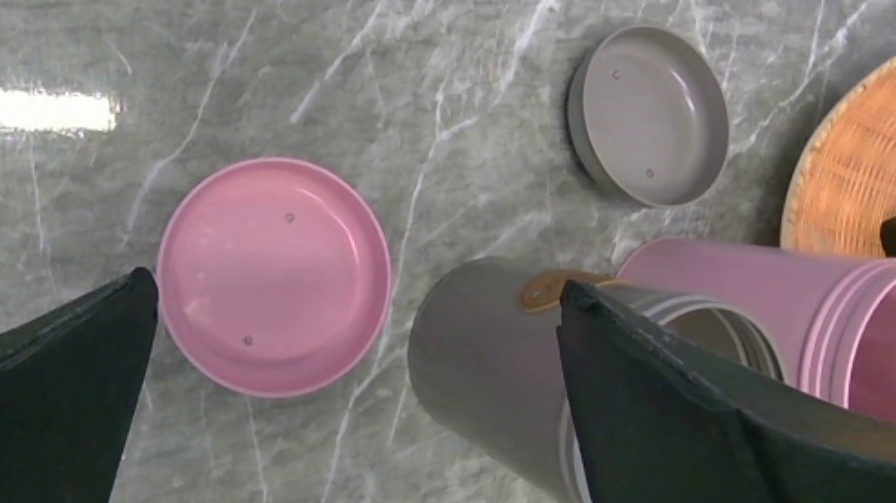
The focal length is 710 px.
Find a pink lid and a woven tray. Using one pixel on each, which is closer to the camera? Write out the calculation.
Pink lid: pixel (273, 251), depth ≈ 35.3 cm
Woven tray: pixel (884, 158), depth ≈ 53.5 cm
Comparison: 35.3 < 53.5
Closer: pink lid
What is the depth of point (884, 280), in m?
0.323
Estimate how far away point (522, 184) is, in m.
0.421
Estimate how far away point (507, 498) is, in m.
0.429
